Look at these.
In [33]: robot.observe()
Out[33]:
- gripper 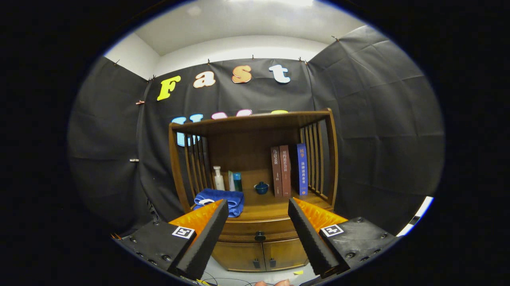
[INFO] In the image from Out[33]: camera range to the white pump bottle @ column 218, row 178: 60.3 cm
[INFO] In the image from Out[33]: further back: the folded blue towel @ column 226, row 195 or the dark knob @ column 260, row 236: the folded blue towel
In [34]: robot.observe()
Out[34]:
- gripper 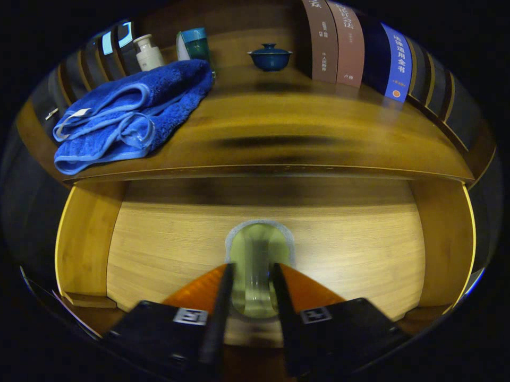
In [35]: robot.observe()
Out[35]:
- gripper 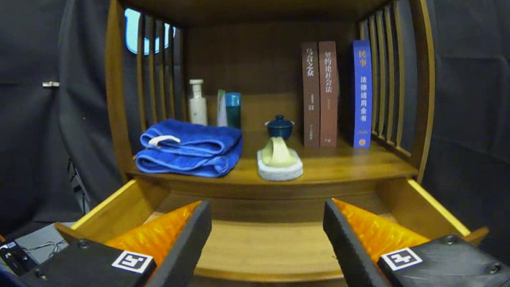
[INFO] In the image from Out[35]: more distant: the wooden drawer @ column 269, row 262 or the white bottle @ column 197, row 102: the white bottle
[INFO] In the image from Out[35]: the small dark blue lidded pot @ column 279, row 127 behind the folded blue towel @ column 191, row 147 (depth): 16.6 cm
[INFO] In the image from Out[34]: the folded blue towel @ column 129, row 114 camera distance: 9.7 cm
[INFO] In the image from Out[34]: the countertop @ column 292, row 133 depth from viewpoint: 11.8 cm
